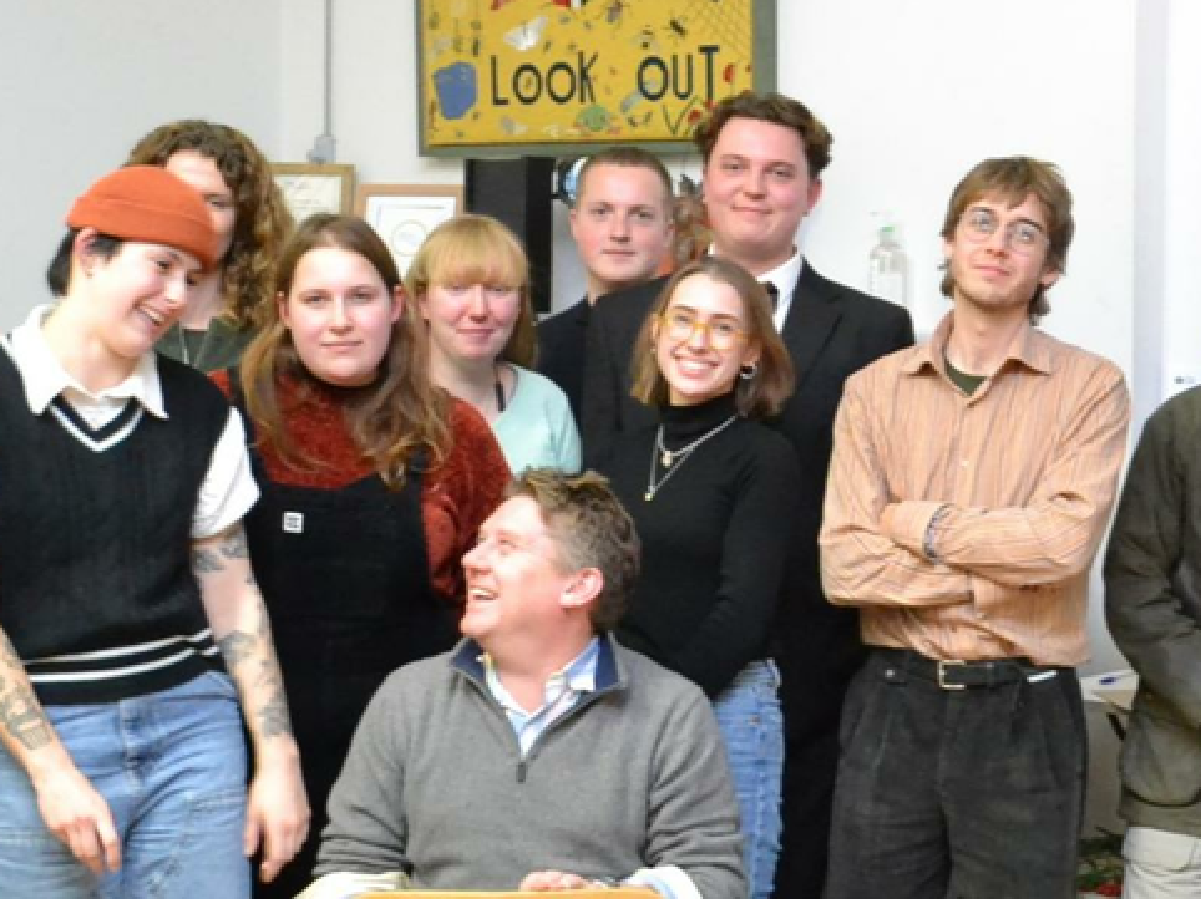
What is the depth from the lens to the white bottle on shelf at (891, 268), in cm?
442.6
